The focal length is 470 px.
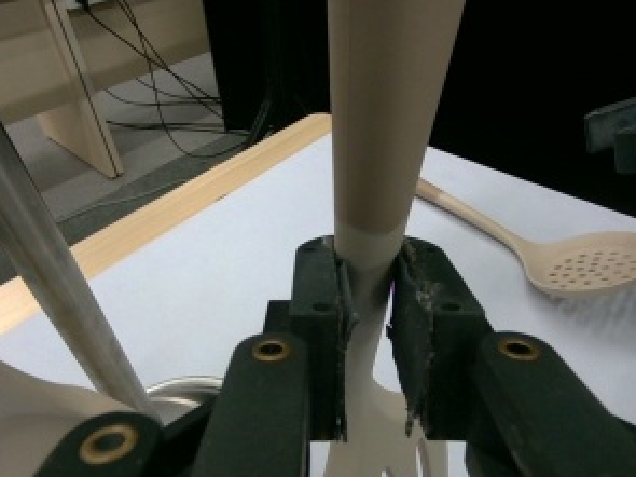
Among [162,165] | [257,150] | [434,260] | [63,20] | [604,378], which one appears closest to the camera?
[434,260]

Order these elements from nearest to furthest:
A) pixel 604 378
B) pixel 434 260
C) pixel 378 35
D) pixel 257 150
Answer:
pixel 378 35 → pixel 434 260 → pixel 604 378 → pixel 257 150

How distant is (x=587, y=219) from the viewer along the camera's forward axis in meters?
0.470

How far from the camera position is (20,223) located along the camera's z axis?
148 mm

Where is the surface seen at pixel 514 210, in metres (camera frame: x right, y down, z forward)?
(0.206, -0.029, 0.485)

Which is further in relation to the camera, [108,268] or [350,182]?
[108,268]

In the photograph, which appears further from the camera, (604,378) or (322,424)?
(604,378)

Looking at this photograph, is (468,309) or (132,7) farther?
(132,7)

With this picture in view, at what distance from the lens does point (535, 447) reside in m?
0.051

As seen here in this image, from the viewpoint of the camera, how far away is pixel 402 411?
0.153m

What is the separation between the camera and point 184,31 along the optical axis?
165.0 cm

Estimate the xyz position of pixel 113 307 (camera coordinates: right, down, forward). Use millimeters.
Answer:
(-179, 60, 411)

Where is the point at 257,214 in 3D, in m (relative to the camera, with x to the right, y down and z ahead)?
(-0.064, -0.025, 0.503)

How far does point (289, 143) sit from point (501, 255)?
13.11 inches

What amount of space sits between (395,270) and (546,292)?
334 mm

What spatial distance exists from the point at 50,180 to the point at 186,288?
1625mm

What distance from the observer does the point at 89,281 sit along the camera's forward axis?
0.437 m

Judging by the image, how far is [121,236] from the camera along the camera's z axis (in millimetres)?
508

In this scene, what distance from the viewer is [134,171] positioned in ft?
5.842

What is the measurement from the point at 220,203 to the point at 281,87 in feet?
3.545

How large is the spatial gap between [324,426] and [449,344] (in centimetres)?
2.4

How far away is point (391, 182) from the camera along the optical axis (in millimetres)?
73

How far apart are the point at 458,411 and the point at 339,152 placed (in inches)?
1.83
